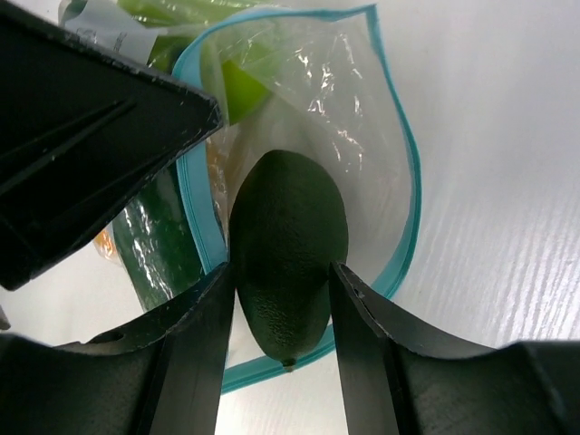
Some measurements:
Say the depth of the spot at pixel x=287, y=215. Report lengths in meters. 0.144 m
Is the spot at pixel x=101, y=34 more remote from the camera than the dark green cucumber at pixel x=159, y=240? no
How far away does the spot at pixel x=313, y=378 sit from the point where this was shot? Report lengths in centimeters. 20.5 cm
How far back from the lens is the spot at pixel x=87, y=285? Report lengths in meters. 0.278 m
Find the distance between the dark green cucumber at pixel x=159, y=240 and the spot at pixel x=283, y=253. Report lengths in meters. 0.052 m
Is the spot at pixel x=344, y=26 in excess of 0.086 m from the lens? yes
